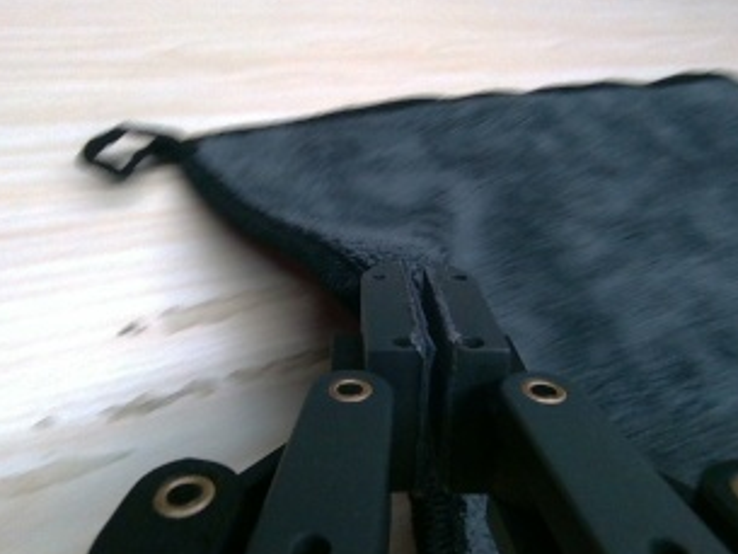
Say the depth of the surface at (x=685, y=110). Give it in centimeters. 31.4 centimeters
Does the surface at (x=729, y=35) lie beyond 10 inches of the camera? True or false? true
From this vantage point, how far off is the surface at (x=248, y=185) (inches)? 7.5 inches
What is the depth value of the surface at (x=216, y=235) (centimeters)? 18.3 centimeters
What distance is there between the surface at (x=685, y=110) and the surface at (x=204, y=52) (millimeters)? 277 millimeters
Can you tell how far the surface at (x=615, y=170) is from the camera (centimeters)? 26.4 centimeters
